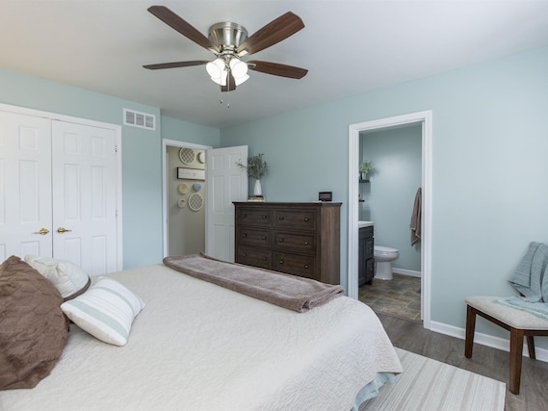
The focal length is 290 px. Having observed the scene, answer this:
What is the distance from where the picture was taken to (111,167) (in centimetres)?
340

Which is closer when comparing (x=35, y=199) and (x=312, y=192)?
(x=35, y=199)

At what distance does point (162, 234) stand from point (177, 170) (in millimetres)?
1707

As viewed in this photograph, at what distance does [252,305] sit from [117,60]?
2.39m

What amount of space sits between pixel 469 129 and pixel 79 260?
4.21 metres

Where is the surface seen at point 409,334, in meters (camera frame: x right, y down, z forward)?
(1.30, 1.24, 2.81)

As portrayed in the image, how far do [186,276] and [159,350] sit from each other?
1055 mm

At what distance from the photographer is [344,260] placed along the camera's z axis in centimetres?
351

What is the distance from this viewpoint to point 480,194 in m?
2.65

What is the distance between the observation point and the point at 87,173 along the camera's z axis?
3200mm

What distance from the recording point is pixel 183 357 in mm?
1077

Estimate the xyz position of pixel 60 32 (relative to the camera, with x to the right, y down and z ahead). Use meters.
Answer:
(-1.57, -1.27, 2.04)

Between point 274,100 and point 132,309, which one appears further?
point 274,100

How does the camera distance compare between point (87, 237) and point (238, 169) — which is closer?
point (87, 237)

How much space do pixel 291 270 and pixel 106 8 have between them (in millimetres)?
2875

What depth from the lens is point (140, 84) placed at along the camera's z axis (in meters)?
3.00

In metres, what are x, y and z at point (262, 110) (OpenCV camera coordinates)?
(-0.16, -1.31, 3.91)

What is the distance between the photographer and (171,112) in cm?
398

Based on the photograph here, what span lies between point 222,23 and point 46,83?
7.38ft

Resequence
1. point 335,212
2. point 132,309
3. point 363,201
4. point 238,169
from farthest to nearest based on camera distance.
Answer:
point 363,201, point 238,169, point 335,212, point 132,309

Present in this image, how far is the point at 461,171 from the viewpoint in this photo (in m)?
2.73

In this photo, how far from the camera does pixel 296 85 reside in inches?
120

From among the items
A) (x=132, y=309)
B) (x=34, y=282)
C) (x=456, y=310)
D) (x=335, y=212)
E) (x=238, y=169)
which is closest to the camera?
(x=34, y=282)
